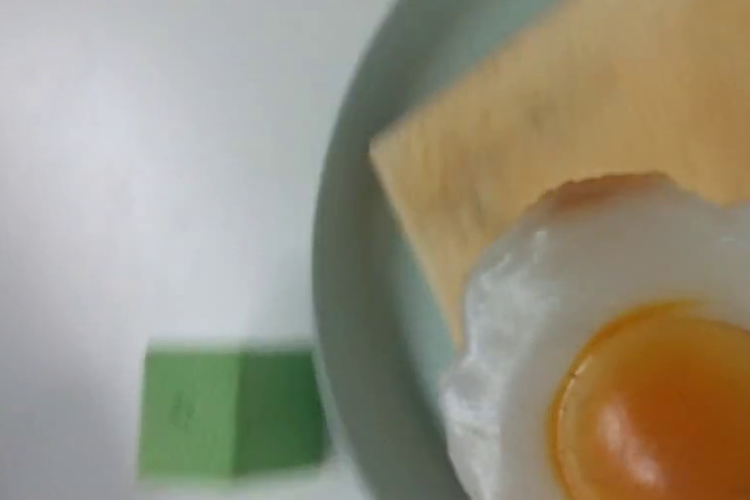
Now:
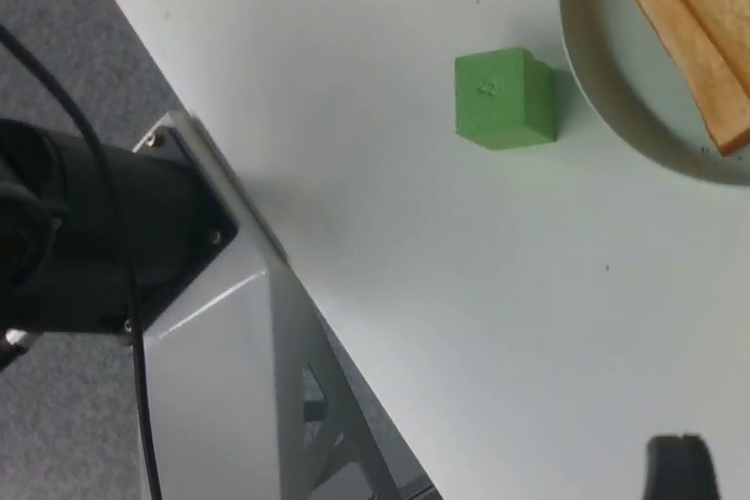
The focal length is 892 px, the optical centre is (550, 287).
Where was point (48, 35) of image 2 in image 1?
out of view
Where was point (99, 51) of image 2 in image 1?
hidden
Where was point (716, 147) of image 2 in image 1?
out of view
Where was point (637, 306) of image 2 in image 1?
out of view
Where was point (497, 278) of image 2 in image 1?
out of view
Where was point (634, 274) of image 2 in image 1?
out of view
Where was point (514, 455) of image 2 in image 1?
out of view
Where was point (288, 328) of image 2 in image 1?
out of view
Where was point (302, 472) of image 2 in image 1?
out of view
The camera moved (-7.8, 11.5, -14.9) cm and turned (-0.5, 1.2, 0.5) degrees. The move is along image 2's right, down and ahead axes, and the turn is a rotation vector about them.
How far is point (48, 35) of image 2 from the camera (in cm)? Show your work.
Match in image 1: out of view, so can't triangulate
Depth by eye ≈ 181.7 cm
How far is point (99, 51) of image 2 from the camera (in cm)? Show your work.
Match in image 1: hidden, so can't triangulate
Depth by eye ≈ 175.4 cm
